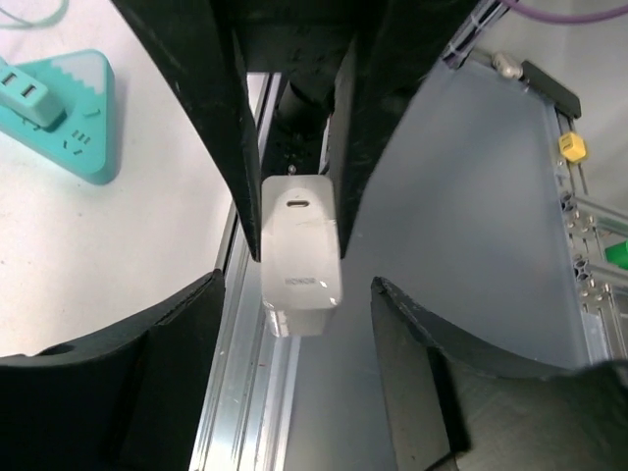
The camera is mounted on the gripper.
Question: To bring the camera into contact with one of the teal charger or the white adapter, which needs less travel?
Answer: the white adapter

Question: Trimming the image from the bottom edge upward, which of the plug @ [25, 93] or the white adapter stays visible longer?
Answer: the plug

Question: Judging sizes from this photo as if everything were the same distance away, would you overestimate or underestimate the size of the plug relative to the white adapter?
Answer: underestimate

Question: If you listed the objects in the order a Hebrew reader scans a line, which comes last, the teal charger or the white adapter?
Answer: the teal charger

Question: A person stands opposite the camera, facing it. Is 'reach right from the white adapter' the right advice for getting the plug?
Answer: yes

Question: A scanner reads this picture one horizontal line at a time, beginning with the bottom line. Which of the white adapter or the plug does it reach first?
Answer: the white adapter

